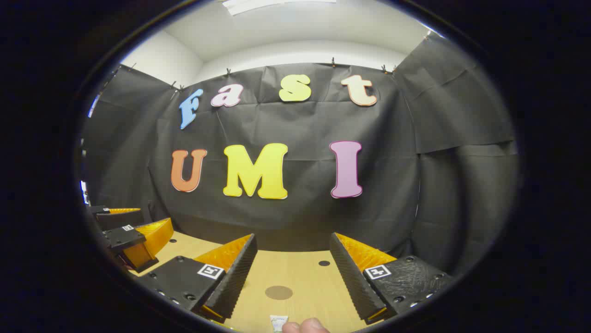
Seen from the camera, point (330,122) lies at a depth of 718 mm.
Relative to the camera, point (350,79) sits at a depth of 742 mm.
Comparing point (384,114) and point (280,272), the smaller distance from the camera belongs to point (280,272).
